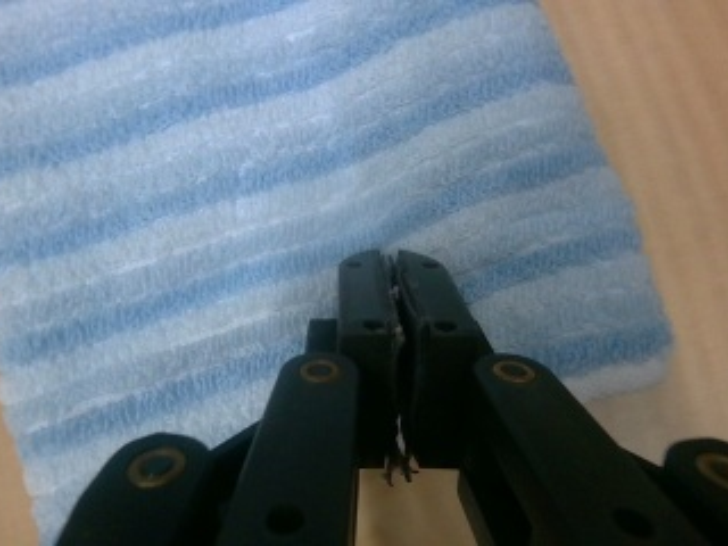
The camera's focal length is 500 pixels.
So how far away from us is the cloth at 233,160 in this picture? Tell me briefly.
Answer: Depth: 106 millimeters.
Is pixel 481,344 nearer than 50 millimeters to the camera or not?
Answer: nope
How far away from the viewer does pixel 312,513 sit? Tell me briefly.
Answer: Depth: 50 millimeters.
